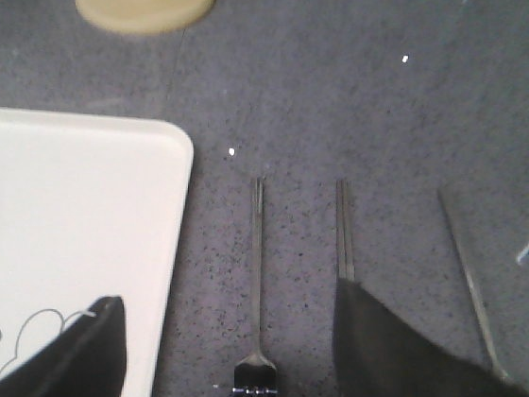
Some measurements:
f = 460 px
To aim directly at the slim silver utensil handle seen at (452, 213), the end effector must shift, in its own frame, down.
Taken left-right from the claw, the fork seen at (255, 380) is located 1.4 centimetres right.
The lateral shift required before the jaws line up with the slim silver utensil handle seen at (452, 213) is 15.9 centimetres right.
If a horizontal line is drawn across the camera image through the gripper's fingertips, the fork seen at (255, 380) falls below it.
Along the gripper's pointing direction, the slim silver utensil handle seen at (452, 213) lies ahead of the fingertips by 21.5 centimetres.
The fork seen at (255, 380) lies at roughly 26.4 centimetres from the camera.
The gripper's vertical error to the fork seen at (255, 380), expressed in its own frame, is 11.7 centimetres down.
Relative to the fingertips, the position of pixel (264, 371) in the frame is lower.
